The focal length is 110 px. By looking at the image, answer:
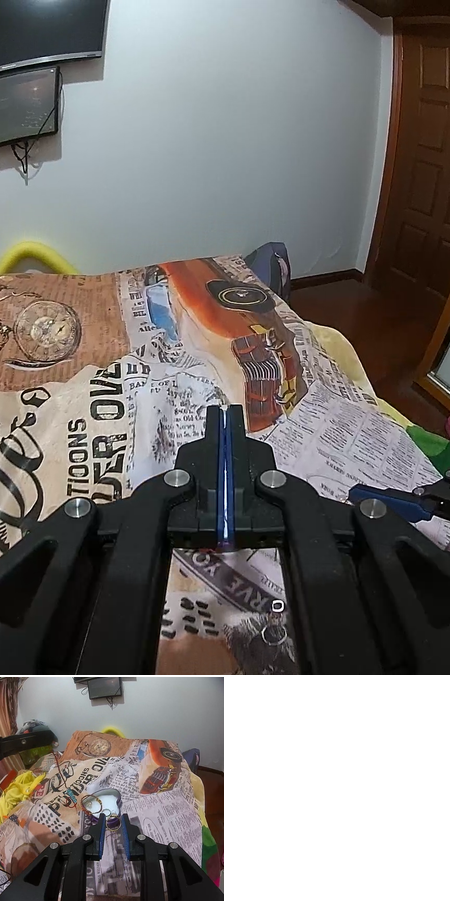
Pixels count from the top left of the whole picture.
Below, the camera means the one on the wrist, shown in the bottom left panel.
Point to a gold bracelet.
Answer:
(90,801)

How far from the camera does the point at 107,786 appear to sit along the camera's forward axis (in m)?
0.328

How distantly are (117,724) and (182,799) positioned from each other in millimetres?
1266

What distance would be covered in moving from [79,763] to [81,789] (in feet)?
0.460

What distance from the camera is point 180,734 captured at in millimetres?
1048

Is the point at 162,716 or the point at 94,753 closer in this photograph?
the point at 94,753

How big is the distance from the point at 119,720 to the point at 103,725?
23.1cm

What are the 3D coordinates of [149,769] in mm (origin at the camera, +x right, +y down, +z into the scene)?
(142, -72, 381)

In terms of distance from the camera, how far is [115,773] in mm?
350

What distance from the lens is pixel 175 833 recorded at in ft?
0.640

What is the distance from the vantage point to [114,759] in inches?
15.70

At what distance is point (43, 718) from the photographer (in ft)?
3.876

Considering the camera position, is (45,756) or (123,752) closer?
(123,752)

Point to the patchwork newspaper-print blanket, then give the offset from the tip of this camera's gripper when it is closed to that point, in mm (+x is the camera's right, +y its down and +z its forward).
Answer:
(158, 797), offset (131, -14, 153)

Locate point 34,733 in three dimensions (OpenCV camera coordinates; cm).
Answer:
(-7.7, -5.5, 7.4)

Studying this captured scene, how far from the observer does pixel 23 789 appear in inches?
18.76

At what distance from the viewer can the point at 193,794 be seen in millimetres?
297

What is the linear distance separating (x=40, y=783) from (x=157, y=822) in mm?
574

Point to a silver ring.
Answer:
[106,811]

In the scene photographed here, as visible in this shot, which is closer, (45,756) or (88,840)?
(88,840)

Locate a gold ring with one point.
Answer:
(113, 823)

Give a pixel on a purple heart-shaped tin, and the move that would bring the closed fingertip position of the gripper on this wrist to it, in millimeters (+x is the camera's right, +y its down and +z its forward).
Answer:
(104, 802), offset (-21, -5, 146)
